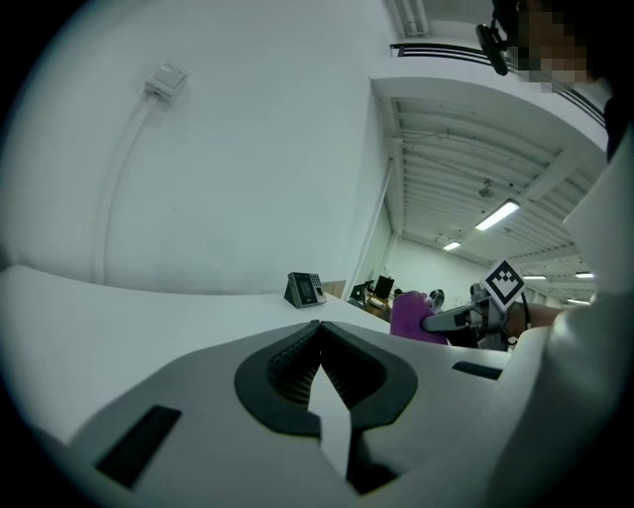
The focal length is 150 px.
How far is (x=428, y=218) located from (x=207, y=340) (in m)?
4.665

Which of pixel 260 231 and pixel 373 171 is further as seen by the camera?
pixel 373 171

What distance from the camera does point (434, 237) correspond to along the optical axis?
389.0cm

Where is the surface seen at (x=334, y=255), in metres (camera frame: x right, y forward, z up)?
(0.127, 1.194, -0.020)

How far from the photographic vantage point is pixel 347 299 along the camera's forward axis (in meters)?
1.913

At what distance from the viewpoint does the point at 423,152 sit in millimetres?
1561

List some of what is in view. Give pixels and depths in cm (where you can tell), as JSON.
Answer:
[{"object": "cable socket", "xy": [163, 80]}, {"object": "cloth", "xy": [414, 317], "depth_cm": 23.6}]

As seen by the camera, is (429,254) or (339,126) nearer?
(339,126)

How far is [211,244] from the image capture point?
40.9 centimetres

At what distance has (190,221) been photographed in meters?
0.338

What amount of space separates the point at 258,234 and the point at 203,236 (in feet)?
0.663

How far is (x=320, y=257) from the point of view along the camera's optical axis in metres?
1.016

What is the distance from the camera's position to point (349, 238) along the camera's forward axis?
1.343 m

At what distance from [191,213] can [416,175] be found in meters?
2.950

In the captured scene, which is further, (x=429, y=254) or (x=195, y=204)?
(x=429, y=254)

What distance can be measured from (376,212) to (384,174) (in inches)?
22.46

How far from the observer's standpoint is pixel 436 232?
3.882 meters

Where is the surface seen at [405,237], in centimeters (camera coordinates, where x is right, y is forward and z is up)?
(282.5, 444.2, 50.0)
